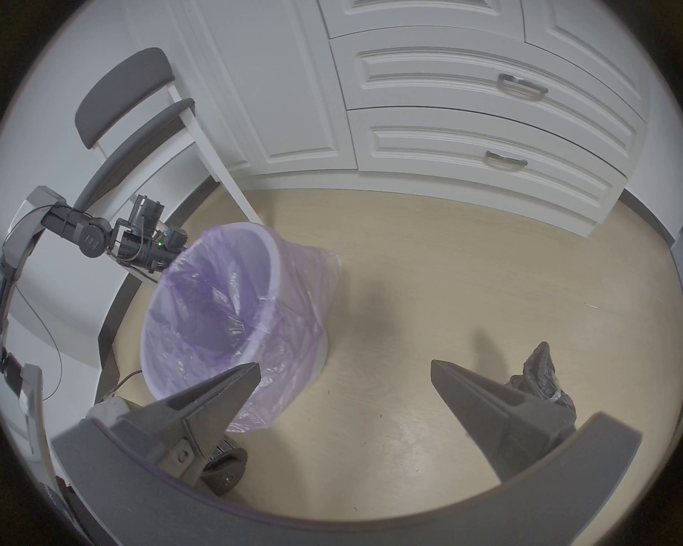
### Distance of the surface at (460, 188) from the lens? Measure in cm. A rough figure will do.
44 centimeters

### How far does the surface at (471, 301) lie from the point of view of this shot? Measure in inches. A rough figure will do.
13 inches

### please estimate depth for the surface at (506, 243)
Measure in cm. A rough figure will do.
37 centimeters

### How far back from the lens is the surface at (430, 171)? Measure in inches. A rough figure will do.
17 inches

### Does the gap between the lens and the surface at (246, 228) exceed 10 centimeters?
yes

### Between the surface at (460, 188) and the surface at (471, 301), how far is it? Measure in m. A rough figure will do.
0.32 meters

